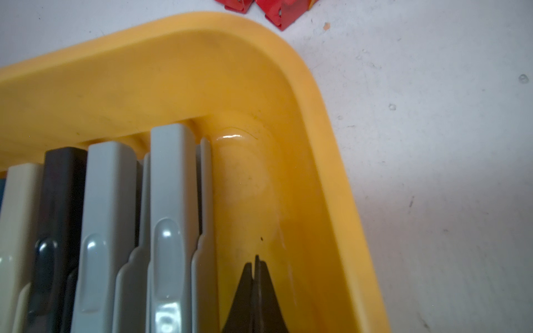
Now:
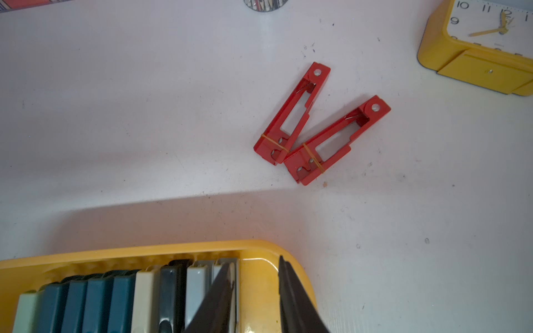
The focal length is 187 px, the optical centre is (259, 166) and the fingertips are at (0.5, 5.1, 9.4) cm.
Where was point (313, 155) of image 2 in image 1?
out of view
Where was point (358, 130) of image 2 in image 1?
out of view
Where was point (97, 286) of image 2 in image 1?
out of view
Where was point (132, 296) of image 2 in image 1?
[1, 206]
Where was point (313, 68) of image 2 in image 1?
out of view
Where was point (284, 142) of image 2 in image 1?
out of view
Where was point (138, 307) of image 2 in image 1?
[6, 221]
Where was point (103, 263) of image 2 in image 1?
out of view
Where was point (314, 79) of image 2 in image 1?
out of view
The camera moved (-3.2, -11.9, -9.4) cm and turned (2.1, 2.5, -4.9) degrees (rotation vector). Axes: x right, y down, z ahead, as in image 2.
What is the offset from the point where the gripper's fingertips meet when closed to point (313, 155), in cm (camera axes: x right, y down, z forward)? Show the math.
Match in image 1: out of view, so can't triangulate
Depth ~ 23.8 cm
Right of the camera = (x - centre x) * depth / focal length = (313 - 259) * 23.8 / 187 = 6.9 cm
Down from the camera = (y - centre y) * depth / focal length = (155 - 166) * 23.8 / 187 = -1.4 cm
From the fingertips = (right, down, depth) - fingertips = (6.9, -1.4, 23.8) - (0.5, 5.1, 9.4) = (6.4, -6.5, 14.4) cm
If I closed now, would that point be between the fingertips? no
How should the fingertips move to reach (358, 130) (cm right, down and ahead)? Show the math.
Match in image 1: out of view, so can't triangulate
Depth ~ 24.1 cm
Right of the camera ~ 12.8 cm
Down from the camera ~ -4.3 cm
From the fingertips = (right, down, depth) - fingertips = (12.8, -4.3, 24.1) - (0.5, 5.1, 9.4) = (12.3, -9.4, 14.7) cm
If I closed now, would that point be between the fingertips? no
